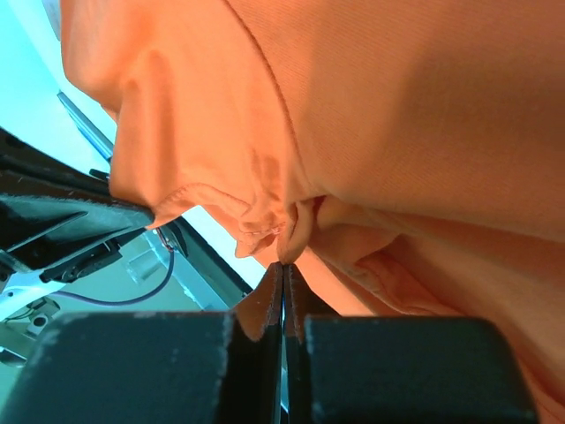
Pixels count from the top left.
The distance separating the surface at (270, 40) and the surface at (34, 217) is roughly 7.6 inches.
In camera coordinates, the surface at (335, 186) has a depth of 3.4 inches.
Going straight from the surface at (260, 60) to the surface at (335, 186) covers 1.6 inches.
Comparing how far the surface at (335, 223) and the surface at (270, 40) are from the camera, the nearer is the surface at (270, 40).
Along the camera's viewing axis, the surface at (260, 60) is 3.6 inches out.
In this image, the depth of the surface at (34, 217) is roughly 8.1 inches.
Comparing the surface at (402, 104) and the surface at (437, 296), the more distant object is the surface at (437, 296).
